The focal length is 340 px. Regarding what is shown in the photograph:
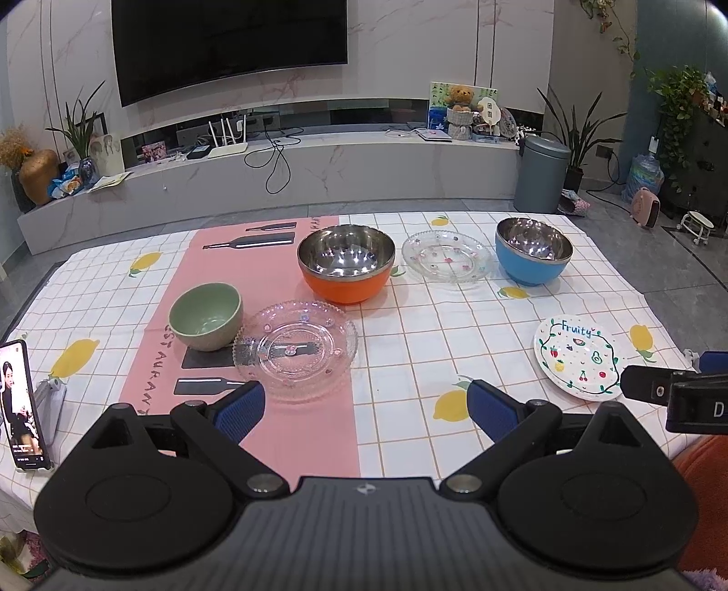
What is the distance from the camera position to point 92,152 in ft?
4.57

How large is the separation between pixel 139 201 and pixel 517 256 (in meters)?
1.84

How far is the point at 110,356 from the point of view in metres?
0.39

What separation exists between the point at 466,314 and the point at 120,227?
194.7 centimetres

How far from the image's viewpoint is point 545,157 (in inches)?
53.88

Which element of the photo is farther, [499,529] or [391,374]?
[391,374]

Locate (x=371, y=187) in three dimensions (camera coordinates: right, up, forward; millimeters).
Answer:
(33, 587, 1638)

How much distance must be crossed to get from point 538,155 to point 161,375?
1707 mm

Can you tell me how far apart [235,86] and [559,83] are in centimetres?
187.8

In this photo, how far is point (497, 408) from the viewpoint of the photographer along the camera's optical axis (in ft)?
0.38

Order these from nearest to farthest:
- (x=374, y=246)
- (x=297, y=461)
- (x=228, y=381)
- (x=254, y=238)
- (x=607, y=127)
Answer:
(x=297, y=461) < (x=228, y=381) < (x=374, y=246) < (x=254, y=238) < (x=607, y=127)

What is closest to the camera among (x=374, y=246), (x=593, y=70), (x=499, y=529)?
(x=499, y=529)

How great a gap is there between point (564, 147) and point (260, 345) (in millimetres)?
1693

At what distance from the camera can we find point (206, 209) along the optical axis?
1.58m

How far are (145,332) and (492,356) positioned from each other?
1.600 feet

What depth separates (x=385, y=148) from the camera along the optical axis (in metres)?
1.51

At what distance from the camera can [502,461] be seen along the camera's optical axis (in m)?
0.07

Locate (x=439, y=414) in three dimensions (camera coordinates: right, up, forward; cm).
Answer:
(7.8, -11.7, 34.0)

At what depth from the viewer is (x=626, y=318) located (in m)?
0.44

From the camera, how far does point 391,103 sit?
162.6 cm

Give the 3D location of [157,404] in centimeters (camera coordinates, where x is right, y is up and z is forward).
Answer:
(-25.0, -12.1, 34.1)

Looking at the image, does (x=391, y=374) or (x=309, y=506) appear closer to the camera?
(x=309, y=506)

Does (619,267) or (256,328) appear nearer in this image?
(256,328)
